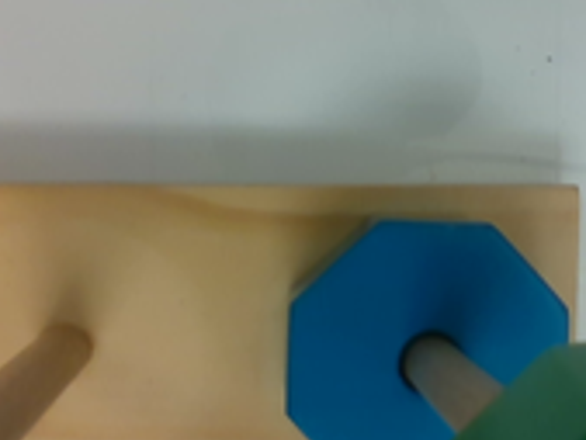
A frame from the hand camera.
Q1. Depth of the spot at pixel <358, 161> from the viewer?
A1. Approx. 31.0 centimeters

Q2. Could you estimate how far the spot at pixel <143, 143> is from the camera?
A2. Approx. 30.8 centimeters

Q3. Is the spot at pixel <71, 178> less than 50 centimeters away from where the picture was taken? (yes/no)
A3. Yes

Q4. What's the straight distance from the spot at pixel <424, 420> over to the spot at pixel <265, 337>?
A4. Approx. 5.2 centimeters

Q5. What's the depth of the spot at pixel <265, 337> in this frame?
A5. Approx. 29.8 centimeters

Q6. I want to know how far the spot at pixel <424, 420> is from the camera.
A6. Approx. 27.5 centimeters

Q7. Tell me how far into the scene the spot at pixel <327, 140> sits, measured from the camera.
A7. Approx. 30.9 centimeters

